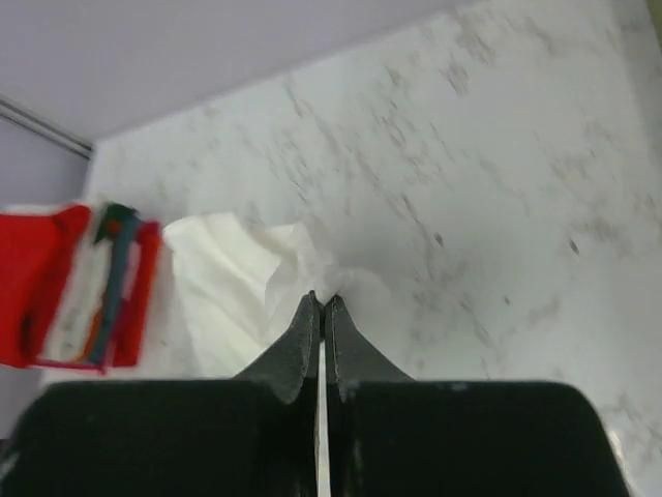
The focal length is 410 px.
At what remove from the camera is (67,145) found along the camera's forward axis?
0.828m

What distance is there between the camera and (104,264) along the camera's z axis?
21.20 inches

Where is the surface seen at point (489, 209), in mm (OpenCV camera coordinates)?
(171, -43, 430)

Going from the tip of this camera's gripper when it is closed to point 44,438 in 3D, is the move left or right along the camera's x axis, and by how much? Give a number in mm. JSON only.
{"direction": "left", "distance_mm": 20}

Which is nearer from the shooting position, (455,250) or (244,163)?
(455,250)

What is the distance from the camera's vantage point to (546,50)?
1.484 feet

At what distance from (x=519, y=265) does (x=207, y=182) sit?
1.560 ft

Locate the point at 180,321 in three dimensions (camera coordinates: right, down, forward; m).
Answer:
(-0.217, 0.105, 0.587)

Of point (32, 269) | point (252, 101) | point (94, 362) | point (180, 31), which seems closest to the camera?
point (32, 269)

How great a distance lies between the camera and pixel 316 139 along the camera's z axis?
570mm

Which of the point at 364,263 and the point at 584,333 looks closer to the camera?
the point at 584,333

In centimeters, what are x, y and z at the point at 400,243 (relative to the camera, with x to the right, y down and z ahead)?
(8.2, -0.7, 46.5)

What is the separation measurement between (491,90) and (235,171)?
1.238 ft

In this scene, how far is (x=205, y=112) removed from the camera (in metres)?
0.707

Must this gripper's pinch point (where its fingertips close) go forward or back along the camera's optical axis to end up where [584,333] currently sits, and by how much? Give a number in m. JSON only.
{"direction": "forward", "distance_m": 0.209}

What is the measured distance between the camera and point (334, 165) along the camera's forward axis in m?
0.543

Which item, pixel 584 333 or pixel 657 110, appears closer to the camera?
pixel 584 333

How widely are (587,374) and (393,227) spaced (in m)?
0.238

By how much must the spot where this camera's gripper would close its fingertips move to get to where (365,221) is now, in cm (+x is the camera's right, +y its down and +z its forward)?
(4.6, -5.6, 34.6)

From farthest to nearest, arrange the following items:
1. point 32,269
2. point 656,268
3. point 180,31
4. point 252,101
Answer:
1. point 252,101
2. point 180,31
3. point 32,269
4. point 656,268

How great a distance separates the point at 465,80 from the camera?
0.489m

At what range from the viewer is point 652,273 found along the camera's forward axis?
1.142ft

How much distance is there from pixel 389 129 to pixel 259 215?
0.215m

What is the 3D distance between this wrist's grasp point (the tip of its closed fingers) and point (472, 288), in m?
0.305

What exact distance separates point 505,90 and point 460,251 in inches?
7.76

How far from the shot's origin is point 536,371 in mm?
366

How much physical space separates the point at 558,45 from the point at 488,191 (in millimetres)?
187
